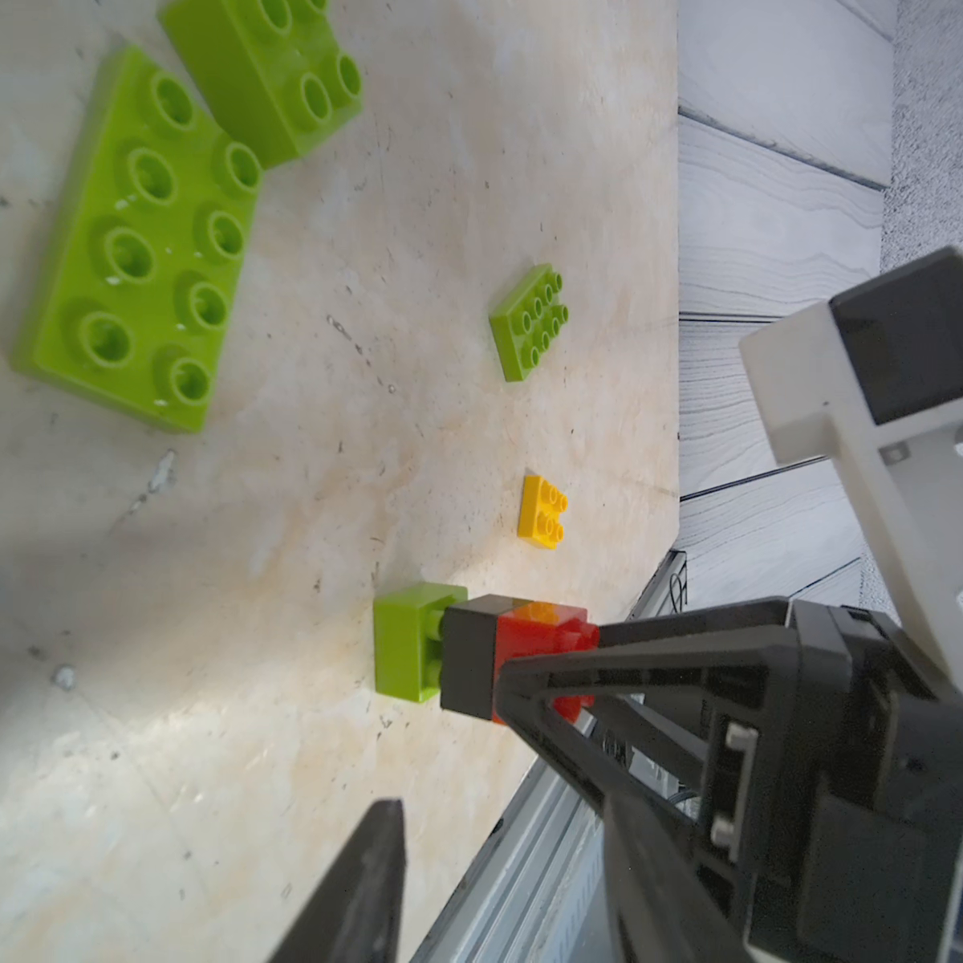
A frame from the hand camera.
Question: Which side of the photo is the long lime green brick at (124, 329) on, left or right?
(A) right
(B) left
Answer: B

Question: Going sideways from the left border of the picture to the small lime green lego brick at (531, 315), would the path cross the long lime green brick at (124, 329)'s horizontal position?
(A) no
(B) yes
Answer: B

